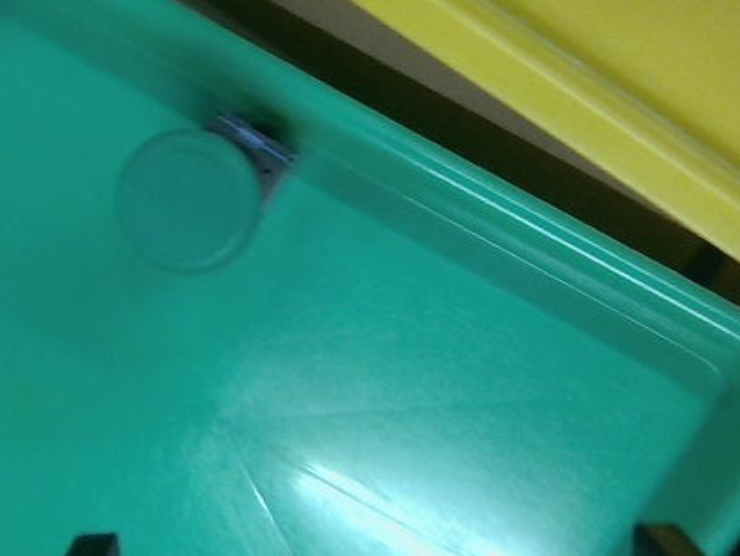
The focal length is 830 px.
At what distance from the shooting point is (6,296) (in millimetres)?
306

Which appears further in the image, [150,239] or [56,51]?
[56,51]

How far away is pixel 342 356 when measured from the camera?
1.009 feet

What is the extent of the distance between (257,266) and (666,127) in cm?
15.0

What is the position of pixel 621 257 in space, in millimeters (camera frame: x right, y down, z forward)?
(82, -7, 277)

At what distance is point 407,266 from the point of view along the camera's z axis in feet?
0.989

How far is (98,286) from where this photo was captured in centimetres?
30.6

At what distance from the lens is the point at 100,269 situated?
306 mm

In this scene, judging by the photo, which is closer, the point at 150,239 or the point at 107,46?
the point at 150,239

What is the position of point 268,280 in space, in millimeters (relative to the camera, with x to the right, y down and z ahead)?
(-37, 1, 302)

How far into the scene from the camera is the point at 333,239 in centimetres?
29.9

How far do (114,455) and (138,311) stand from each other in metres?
0.059

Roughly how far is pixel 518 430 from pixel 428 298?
0.059 m

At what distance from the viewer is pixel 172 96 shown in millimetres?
290

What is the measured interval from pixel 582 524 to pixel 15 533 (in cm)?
22.0

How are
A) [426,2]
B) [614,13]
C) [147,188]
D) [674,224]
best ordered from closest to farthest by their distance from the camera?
1. [147,188]
2. [426,2]
3. [614,13]
4. [674,224]

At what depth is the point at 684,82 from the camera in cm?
28.7

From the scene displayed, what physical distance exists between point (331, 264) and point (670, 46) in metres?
0.137

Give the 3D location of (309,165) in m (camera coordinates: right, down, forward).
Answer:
(-0.022, -0.040, 0.295)

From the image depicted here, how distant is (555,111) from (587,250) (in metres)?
0.048

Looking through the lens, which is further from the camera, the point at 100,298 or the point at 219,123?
the point at 100,298

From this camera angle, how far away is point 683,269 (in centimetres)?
30.5

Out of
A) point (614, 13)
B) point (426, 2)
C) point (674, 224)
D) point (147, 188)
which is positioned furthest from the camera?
point (674, 224)
